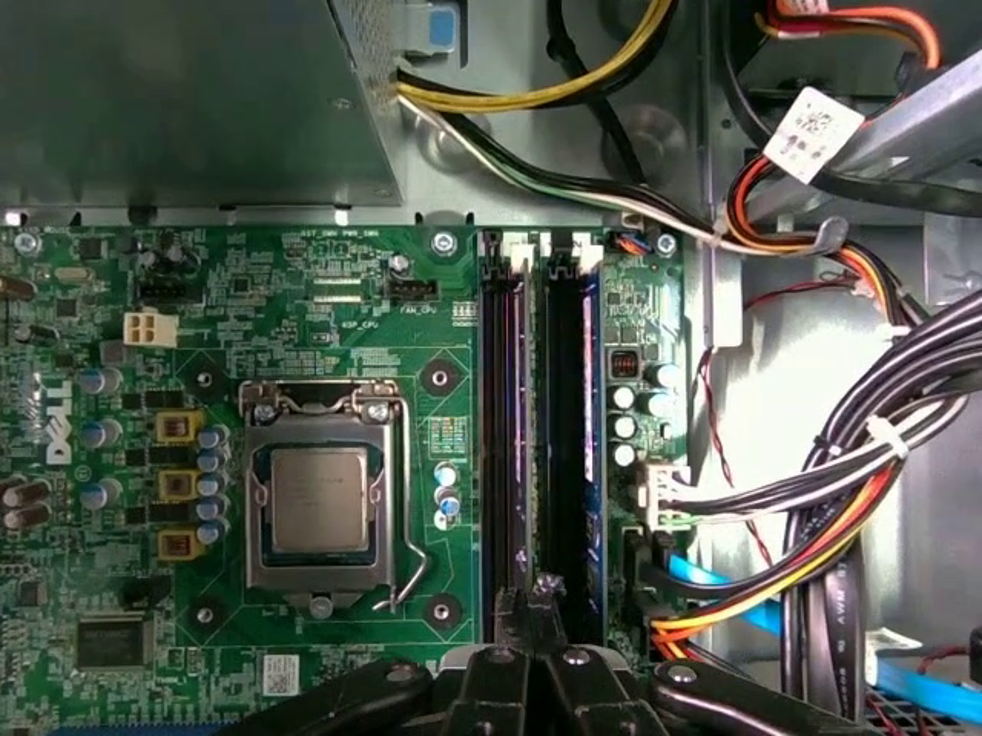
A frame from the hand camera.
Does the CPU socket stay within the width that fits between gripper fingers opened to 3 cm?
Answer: no
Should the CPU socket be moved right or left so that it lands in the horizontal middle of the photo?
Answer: right
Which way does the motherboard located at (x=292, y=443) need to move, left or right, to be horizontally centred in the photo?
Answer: right
